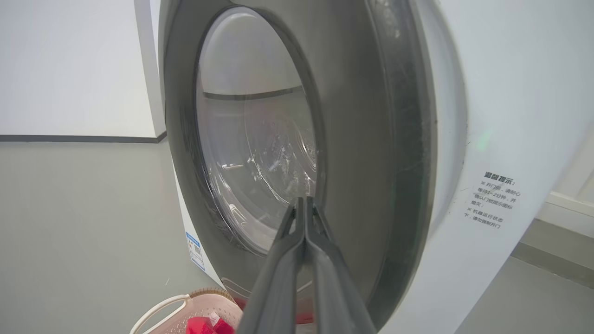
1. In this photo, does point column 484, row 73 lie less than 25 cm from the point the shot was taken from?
Yes
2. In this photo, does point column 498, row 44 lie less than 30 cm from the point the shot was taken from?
Yes
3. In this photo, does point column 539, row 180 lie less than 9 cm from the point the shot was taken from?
No
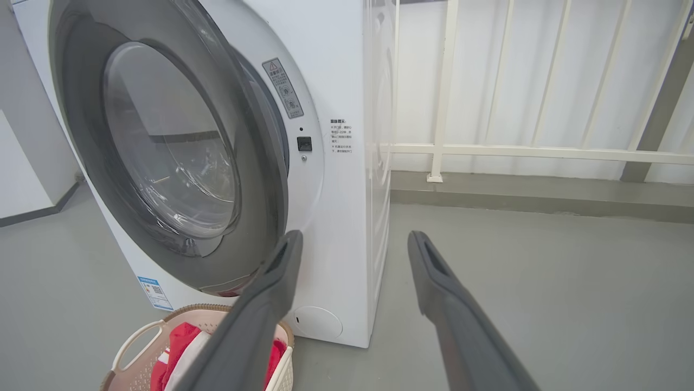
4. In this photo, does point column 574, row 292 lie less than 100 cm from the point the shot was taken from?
Yes
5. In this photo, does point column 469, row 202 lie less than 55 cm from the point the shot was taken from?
No
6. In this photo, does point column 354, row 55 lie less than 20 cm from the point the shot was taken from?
No
